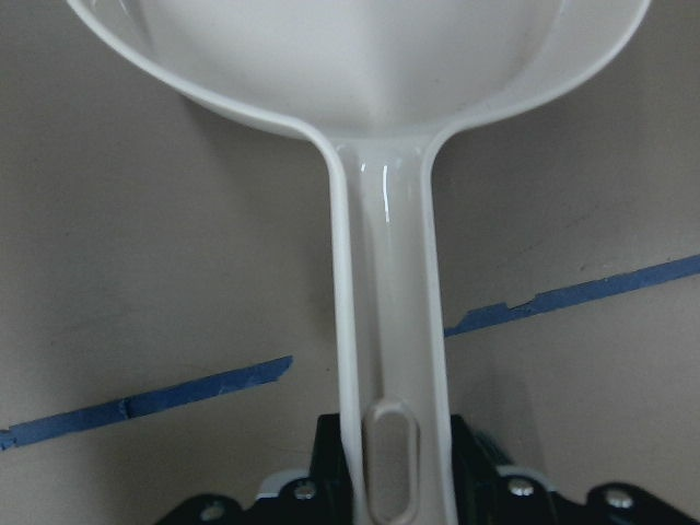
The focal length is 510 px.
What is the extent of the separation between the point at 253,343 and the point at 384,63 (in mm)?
141

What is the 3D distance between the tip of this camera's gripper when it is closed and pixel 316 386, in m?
0.091

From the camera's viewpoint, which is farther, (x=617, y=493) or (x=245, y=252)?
(x=245, y=252)

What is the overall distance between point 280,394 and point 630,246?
7.74 inches

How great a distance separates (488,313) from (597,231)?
73 millimetres

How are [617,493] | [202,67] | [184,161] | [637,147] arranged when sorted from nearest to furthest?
[617,493], [202,67], [184,161], [637,147]

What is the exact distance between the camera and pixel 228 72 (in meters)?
0.215

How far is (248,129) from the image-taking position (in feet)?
0.781

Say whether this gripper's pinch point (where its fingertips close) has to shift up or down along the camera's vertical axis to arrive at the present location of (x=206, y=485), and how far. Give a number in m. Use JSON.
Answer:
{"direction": "down", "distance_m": 0.047}

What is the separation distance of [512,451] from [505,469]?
0.516ft

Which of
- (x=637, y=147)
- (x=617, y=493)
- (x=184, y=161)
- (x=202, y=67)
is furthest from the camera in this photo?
(x=637, y=147)

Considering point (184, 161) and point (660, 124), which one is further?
point (660, 124)

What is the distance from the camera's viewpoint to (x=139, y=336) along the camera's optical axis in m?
0.234

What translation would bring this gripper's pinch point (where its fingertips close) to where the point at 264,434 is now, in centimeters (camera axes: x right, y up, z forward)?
(-5.5, -2.4, 8.3)

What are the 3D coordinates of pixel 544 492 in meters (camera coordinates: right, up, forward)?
(0.041, -0.049, 0.110)

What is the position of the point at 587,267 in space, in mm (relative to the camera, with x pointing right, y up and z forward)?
(122, -1, 264)

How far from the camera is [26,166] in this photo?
0.742 feet

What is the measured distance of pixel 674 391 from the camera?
273 mm

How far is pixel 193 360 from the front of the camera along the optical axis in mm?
238

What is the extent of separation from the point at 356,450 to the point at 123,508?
0.157 metres

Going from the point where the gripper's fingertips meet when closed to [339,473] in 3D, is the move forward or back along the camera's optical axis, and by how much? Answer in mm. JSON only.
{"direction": "back", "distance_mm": 37}

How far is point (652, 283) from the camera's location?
27.0 centimetres

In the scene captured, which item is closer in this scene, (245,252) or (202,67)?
(202,67)

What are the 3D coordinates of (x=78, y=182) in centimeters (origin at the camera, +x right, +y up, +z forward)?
(-12.4, 3.7, 22.9)

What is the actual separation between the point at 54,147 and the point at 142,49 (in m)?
0.072

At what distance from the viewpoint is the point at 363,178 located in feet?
0.521

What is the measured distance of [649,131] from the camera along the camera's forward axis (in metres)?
0.268
